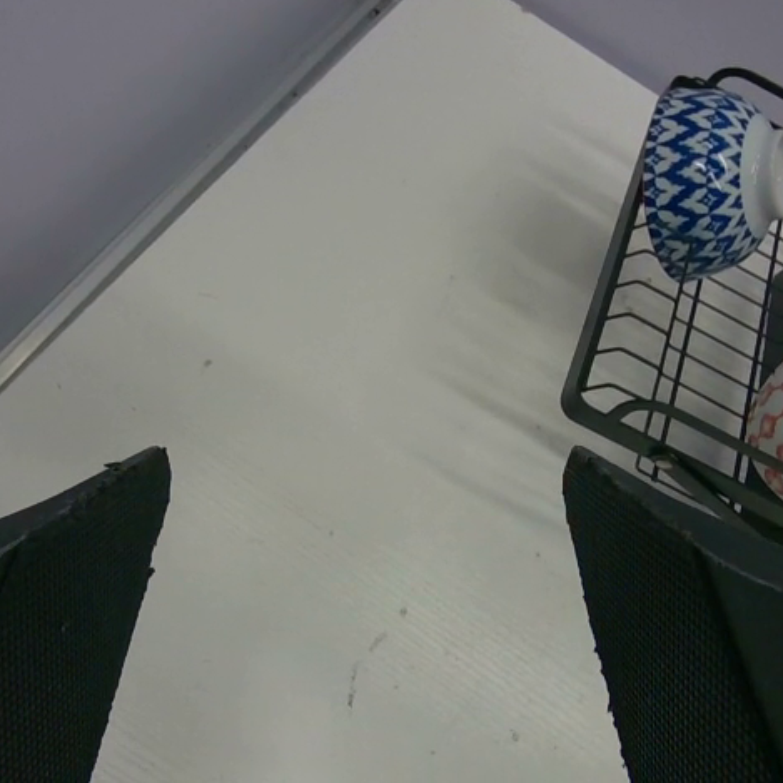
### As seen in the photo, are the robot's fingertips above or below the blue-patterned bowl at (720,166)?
below

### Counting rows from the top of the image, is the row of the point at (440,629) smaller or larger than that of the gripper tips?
larger

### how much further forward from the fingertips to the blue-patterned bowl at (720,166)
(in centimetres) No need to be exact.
23 centimetres

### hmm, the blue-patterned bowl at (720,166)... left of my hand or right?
right

